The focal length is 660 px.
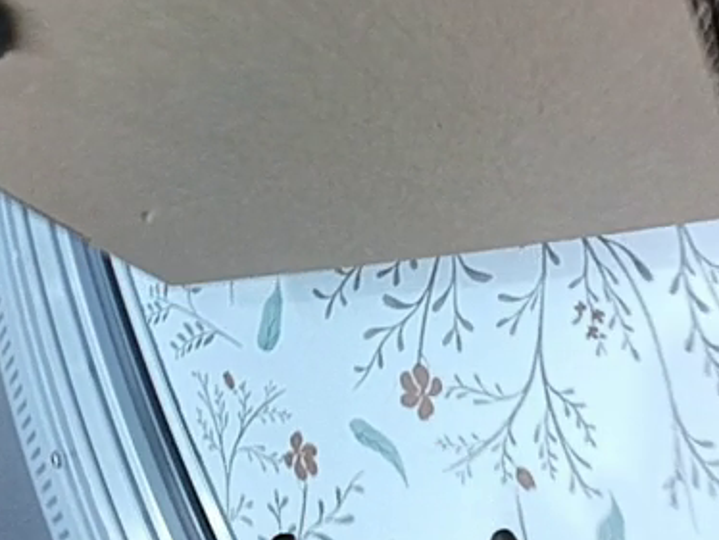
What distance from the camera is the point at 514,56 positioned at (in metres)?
0.095

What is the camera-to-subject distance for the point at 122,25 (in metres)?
0.104

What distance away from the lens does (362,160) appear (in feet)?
0.434

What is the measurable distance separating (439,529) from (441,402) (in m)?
0.047

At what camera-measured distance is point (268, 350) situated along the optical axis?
26.9cm

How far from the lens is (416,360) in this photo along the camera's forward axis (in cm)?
22.9

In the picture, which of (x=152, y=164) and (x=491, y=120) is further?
(x=152, y=164)

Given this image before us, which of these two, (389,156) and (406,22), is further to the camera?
(389,156)

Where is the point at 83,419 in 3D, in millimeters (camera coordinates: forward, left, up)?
(351, 159, -88)

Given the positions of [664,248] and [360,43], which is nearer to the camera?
[360,43]

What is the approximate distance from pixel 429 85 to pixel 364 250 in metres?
0.073

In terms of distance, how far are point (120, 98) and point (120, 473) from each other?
0.875 ft

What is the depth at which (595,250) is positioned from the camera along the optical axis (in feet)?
0.633

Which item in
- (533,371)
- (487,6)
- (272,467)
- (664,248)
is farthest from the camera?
(272,467)

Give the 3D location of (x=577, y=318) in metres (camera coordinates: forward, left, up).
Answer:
(0.196, -0.067, -0.015)

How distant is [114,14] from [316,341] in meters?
0.171

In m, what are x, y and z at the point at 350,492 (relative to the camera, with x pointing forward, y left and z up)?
(0.243, 0.004, -0.086)

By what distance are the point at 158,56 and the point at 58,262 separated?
300 millimetres

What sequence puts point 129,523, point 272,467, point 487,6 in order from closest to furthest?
point 487,6
point 272,467
point 129,523

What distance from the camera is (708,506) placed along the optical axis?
0.169 meters

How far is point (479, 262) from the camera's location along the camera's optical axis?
21.5cm

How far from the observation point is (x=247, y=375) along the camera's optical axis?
0.903 feet
